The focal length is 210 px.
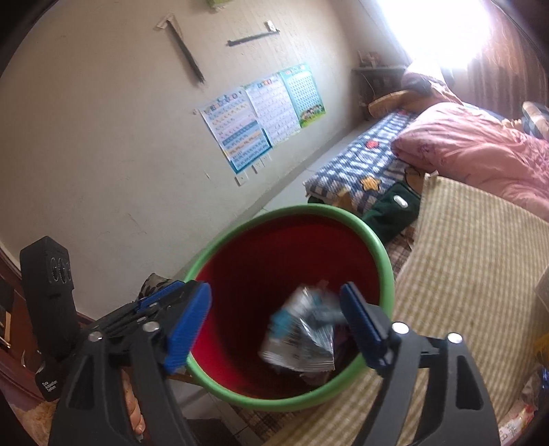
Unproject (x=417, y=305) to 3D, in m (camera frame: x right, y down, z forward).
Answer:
(0.151, 0.078, 0.177)

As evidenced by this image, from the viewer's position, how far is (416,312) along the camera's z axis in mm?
173

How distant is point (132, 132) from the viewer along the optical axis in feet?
3.15

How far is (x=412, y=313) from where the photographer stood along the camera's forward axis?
0.17 m

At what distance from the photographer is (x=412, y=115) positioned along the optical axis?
109.0 centimetres

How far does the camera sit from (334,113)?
196.4 centimetres

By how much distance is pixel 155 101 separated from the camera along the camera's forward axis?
3.163ft

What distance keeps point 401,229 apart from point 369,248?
59.1 centimetres

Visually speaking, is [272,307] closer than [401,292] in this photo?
No

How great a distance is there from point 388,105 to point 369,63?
1.35 m

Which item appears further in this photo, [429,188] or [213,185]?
[213,185]

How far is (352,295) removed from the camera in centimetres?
9.8

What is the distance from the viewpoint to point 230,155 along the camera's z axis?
1.46 m

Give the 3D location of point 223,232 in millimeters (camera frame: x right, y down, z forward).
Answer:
(-411, 7, 1672)

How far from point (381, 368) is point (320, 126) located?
219.8 centimetres

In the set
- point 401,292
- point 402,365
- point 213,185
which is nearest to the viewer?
point 402,365

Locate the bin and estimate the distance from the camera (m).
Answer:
[383, 255], 0.175 m

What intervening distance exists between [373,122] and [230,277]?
269.9 centimetres
